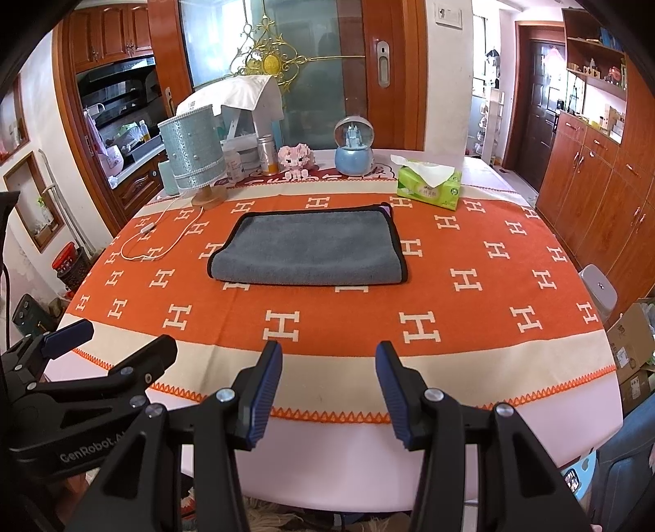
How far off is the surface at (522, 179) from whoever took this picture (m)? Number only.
2.201

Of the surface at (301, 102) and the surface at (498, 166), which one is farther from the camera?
surface at (498, 166)

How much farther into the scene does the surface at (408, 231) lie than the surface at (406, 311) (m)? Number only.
0.110

